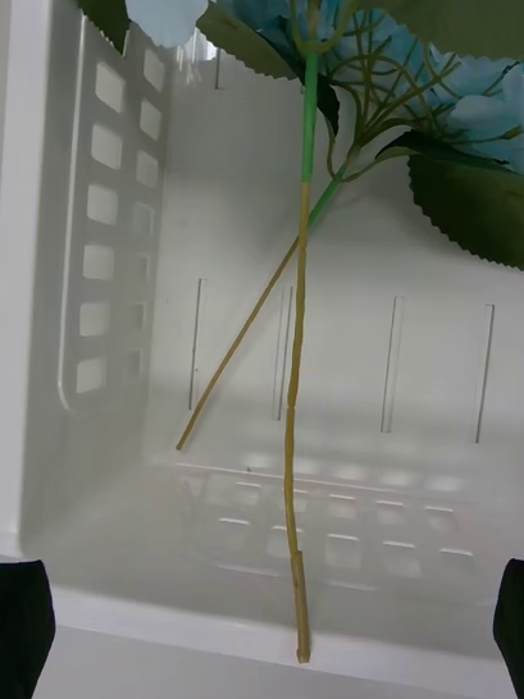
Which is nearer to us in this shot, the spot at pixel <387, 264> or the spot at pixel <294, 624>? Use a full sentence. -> Comparing how far the spot at pixel <387, 264> and the spot at pixel <294, 624> are from the camera, the nearer is the spot at pixel <294, 624>.
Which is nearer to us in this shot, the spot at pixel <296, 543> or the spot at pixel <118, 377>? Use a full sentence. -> Comparing how far the spot at pixel <296, 543> and the spot at pixel <118, 377> are from the camera, the nearer is the spot at pixel <296, 543>.
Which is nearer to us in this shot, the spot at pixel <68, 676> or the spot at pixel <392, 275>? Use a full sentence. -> Comparing how far the spot at pixel <68, 676> and the spot at pixel <392, 275> are from the camera, the nearer is the spot at pixel <392, 275>.
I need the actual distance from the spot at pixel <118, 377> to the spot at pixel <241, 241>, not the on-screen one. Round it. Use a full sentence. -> The estimated distance from the spot at pixel <241, 241> to the spot at pixel <118, 377> is 10cm.
